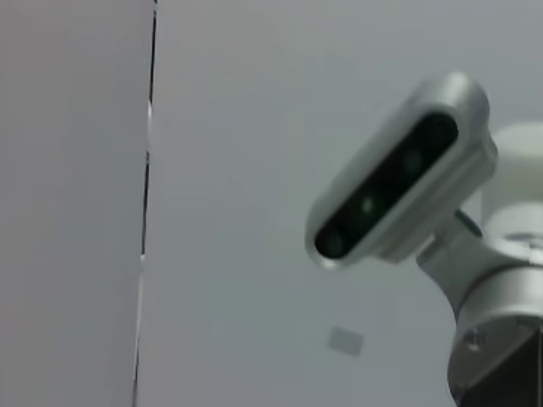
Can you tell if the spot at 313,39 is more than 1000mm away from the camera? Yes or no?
no
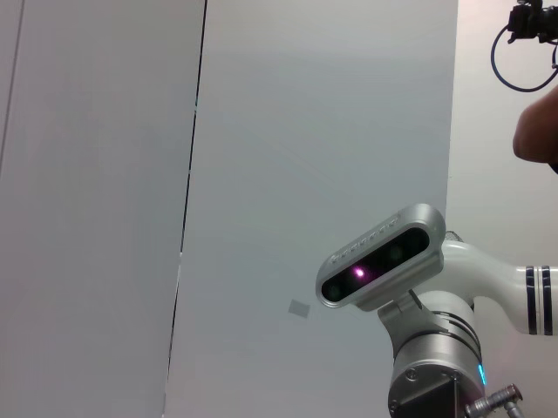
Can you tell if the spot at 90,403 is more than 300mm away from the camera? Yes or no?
yes
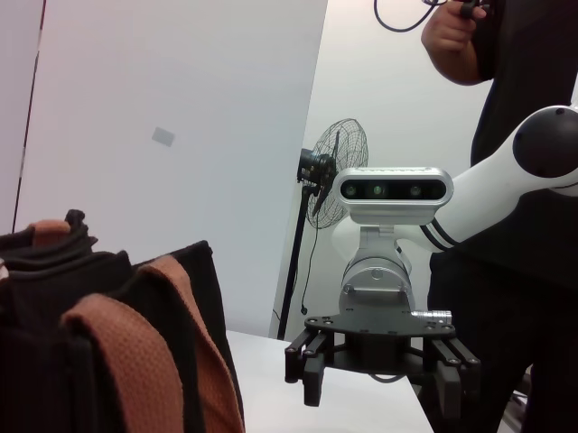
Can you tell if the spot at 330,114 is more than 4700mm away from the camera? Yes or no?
no
